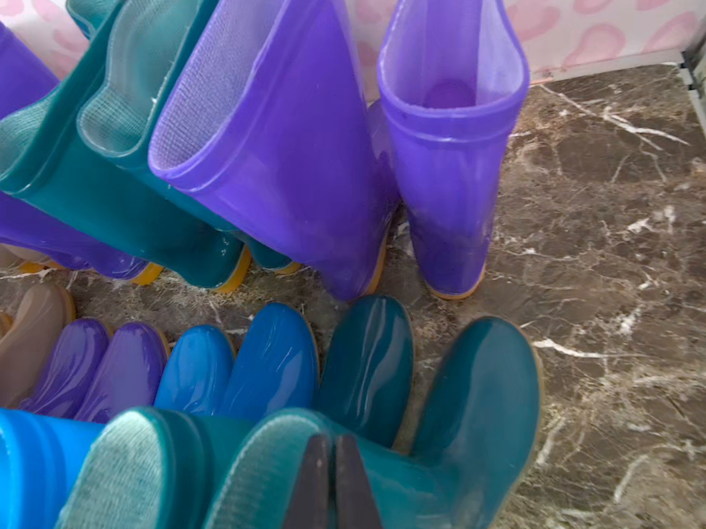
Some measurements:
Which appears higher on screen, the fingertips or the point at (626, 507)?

the fingertips

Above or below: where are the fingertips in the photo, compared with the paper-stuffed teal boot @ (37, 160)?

below

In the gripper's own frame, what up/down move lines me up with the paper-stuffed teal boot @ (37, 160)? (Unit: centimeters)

up by 3.8 centimeters

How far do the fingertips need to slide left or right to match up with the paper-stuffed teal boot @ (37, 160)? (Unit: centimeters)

left by 17.1 centimeters

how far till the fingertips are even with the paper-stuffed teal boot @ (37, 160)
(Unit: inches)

around 5.7 inches

